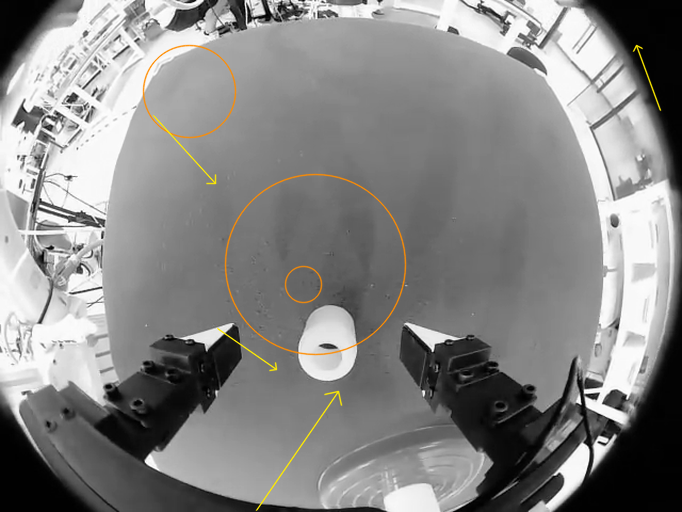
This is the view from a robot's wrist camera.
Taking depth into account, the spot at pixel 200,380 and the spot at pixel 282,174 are 14.0 cm apart.
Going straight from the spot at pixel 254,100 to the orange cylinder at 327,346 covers 20.3 cm.
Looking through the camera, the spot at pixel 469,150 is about 15.1 cm away.
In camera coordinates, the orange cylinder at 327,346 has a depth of 10.0 cm.
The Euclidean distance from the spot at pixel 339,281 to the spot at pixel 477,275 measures 10.6 cm.
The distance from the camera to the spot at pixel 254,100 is 16.5 cm.
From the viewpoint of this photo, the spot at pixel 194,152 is 16.3 cm away.
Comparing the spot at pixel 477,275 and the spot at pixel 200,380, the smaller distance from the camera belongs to the spot at pixel 200,380.
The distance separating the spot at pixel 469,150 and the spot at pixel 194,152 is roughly 24.0 cm.
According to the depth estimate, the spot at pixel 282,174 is 15.6 cm from the camera.
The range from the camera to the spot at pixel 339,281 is 14.7 cm.
